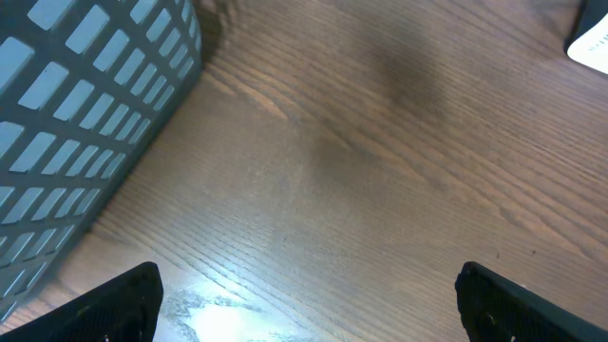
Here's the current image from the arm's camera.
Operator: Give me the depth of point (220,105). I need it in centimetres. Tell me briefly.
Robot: Looks like 33.0 centimeters.
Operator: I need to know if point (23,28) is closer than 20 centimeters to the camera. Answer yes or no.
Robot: Yes.
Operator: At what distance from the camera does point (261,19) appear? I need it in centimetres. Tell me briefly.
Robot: Roughly 34.4 centimeters.
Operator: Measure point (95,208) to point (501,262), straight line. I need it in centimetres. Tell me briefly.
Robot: Around 40.3 centimeters.
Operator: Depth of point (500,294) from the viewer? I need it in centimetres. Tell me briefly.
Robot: Around 7.4 centimeters.
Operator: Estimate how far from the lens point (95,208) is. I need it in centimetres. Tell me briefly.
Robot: Maybe 28.7 centimeters.
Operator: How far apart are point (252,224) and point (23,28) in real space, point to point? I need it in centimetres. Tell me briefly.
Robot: Around 22.6 centimeters.
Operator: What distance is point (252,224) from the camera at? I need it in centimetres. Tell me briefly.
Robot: 31.3 centimeters, roughly.
